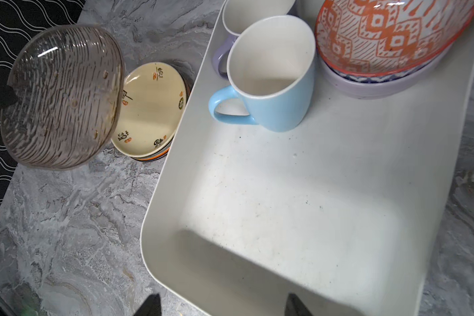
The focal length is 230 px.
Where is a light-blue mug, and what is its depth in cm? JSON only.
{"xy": [269, 66], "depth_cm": 25.6}
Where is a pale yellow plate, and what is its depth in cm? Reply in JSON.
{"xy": [153, 94], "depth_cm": 37.8}
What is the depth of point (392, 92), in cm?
21.4
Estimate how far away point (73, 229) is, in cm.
41.7
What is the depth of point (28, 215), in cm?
47.9
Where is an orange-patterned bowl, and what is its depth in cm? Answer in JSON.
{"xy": [385, 27], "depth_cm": 23.8}
